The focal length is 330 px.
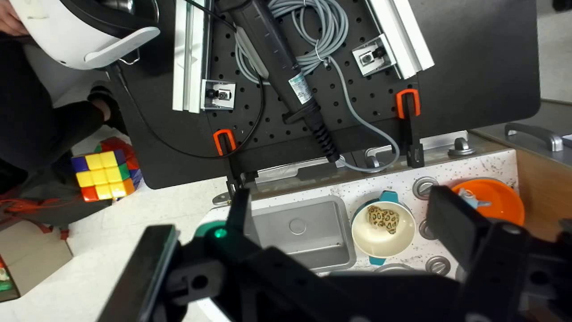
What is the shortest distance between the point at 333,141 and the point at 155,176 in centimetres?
31.7

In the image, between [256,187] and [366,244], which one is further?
[256,187]

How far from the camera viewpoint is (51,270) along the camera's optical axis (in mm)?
1543

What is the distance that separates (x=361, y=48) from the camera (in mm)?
467

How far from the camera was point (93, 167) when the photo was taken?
1.356 m

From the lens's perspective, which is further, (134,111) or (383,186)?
(383,186)

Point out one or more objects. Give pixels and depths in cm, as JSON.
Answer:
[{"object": "cream pot", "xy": [375, 241], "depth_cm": 66.6}, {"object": "leopard-print toy", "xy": [383, 218], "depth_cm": 65.1}]

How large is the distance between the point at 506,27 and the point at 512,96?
9.7 cm

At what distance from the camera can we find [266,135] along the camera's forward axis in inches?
20.64

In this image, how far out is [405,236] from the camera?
0.641 meters

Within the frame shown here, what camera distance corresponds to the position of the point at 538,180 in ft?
1.987

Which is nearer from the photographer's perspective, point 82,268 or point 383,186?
point 383,186

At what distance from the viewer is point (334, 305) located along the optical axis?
0.073 metres

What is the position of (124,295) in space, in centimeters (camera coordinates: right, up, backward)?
(-3.9, -3.3, -8.0)

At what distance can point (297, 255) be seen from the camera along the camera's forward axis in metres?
0.844

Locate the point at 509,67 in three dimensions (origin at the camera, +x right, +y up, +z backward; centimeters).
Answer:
(32.2, 13.5, -47.1)

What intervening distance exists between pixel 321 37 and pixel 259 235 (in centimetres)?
54.2

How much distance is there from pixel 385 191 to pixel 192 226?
3.389 ft
